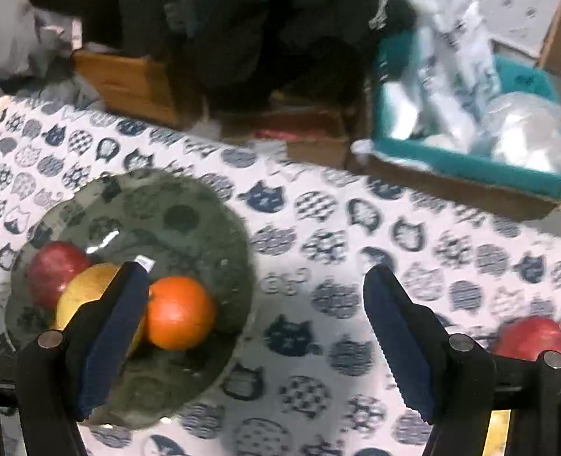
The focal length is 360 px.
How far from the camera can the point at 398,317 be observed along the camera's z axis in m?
0.093

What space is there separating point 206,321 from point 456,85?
45.0 centimetres

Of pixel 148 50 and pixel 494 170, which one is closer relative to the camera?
pixel 494 170

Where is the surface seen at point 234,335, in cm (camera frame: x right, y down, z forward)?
(-3.7, 9.0, 28.6)

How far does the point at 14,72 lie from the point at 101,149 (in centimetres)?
48.8

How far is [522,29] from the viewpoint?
486mm

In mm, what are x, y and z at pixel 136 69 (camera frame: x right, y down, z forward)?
(-341, -371, 737)

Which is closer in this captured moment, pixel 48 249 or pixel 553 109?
pixel 48 249

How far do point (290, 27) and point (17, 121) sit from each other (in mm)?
474

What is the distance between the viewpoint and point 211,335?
0.293 metres

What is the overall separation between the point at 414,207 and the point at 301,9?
1.241ft

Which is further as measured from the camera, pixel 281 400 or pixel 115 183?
pixel 115 183

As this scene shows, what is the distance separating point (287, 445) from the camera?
23.5 cm

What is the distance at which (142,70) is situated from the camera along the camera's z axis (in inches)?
28.91

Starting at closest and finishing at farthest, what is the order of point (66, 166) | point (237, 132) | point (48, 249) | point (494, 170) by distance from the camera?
point (48, 249)
point (66, 166)
point (494, 170)
point (237, 132)

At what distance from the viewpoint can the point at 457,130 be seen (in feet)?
1.507

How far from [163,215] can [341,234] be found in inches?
7.22

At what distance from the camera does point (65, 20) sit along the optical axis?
70.9cm

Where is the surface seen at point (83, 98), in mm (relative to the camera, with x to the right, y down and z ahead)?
(-526, -336, 803)

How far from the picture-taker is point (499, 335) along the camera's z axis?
295 millimetres

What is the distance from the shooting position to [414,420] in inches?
10.22

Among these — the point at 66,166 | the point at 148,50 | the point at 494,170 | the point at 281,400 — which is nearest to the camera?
the point at 281,400

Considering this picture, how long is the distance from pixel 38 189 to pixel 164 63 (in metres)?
0.463
